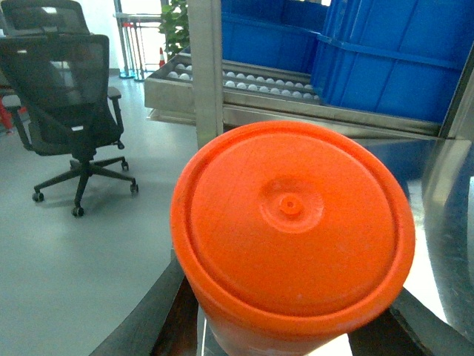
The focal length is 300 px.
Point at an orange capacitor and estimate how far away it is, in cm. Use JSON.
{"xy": [292, 233], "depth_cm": 6.1}
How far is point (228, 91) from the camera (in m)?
0.74
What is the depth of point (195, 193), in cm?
6.3
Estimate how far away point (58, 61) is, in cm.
143.1
